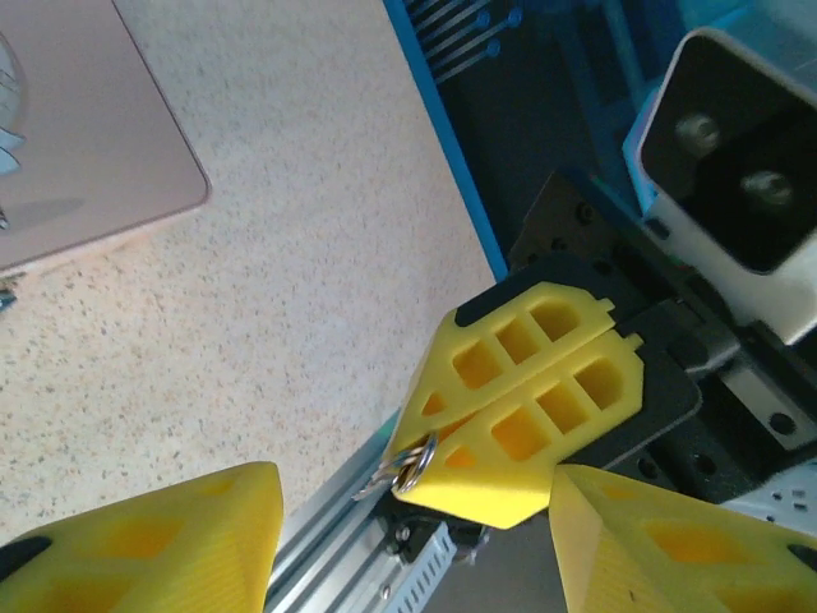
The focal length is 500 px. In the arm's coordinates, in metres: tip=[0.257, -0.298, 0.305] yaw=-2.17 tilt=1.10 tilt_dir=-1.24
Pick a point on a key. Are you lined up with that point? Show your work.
Key: at (404, 470)
Going straight down, the gripper lands at: (20, 474)
Gap right in the image ≈ 0.013 m
Gap up in the image ≈ 0.004 m
Image right, in the arm's axes = (cos(yaw), sin(yaw)) = (cos(-2.17), sin(-2.17)) = (-0.564, -0.826)
Image up, in the arm's axes = (-sin(yaw), cos(yaw)) = (0.826, -0.564)
Move = gap right × image right + gap up × image up = 0.013 × (-0.564, -0.826) + 0.004 × (0.826, -0.564) = (-0.004, -0.013) m
Target = tip + move = (0.257, -0.298) + (-0.004, -0.013) = (0.253, -0.311) m
Distance to move = √((-0.004)² + (-0.013)²) = 0.014 m
Lined up (within 0.02 m)? 0.014 < 0.02, so yes
